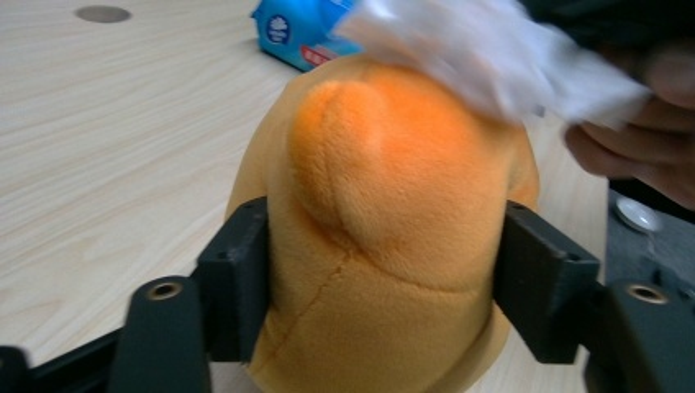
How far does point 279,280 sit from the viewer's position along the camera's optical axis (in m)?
0.082

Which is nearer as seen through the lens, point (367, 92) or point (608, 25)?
point (367, 92)

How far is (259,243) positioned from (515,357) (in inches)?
6.55

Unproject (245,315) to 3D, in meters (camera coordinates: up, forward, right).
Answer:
(-0.024, 0.072, -0.021)

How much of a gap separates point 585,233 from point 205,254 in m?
0.288

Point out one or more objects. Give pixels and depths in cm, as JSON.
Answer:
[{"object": "orange plush toy", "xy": [386, 238], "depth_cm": 7.1}]

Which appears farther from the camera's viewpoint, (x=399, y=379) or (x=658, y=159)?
(x=658, y=159)

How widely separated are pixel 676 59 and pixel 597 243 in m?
0.193

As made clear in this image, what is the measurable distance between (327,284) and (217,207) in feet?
0.529

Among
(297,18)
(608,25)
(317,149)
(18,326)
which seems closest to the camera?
(317,149)

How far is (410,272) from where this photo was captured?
0.239 ft

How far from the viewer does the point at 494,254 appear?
0.273ft

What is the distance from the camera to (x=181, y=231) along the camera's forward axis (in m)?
0.200

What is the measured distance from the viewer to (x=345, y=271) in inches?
2.89

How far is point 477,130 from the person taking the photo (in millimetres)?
77

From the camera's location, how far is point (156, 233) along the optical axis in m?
0.196

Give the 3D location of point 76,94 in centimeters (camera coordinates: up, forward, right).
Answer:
(7.9, 26.9, -20.7)

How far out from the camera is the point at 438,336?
7.8cm
